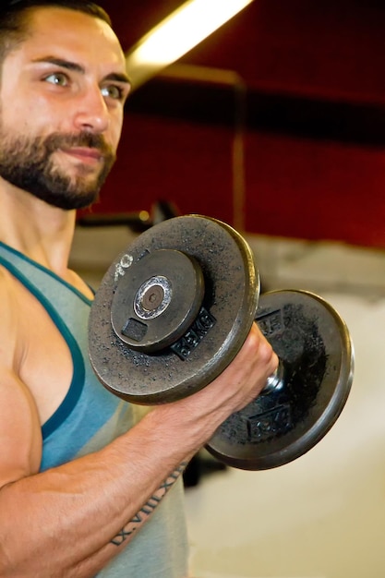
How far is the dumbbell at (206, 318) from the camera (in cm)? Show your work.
Opposite edges: (106, 271), (339, 416)
Actual size ~ 23.8 cm
Apparent size = sqrt((339 - 106)**2 + (416 - 271)**2) = 274 px
Focal length ~ 1290 px
Distance from the camera = focal length * actual size / apparent size = 1290 * 23.8 / 274 = 112.1 cm
